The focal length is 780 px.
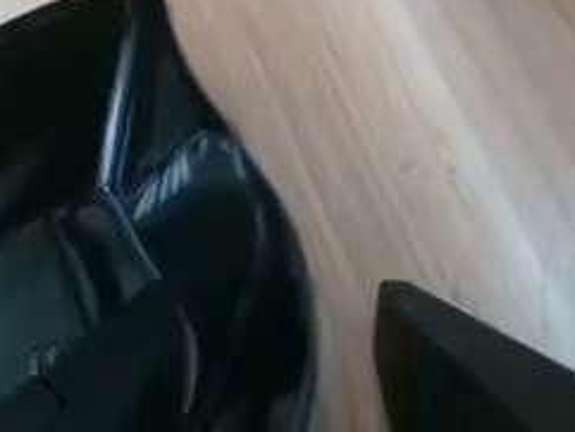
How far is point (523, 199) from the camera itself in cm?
11.3

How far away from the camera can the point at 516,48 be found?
0.119 meters

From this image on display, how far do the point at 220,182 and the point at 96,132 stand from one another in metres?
0.020

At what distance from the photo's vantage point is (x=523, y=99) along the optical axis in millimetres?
116

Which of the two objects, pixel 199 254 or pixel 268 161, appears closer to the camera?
pixel 199 254

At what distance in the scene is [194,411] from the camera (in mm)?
86

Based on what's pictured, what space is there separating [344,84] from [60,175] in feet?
0.150

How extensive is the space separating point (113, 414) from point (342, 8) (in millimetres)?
81

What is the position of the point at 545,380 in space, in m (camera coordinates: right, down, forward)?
(0.024, 0.016, 0.078)

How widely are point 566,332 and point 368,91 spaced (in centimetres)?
4.4

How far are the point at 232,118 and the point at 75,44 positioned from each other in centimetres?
2.8

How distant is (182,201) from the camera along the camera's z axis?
0.100 m

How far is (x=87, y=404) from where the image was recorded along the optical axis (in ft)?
0.224

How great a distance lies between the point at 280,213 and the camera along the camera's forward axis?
0.111 meters

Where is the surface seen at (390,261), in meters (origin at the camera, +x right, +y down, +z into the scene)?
(0.014, 0.006, 0.113)

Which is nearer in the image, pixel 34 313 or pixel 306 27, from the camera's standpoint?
pixel 34 313

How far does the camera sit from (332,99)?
4.78 inches

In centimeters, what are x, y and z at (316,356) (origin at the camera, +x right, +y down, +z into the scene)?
(0.4, 1.9, 10.9)

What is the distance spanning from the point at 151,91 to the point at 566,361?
0.065 meters

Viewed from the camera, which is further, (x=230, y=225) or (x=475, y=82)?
(x=475, y=82)

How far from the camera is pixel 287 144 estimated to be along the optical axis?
0.120 metres
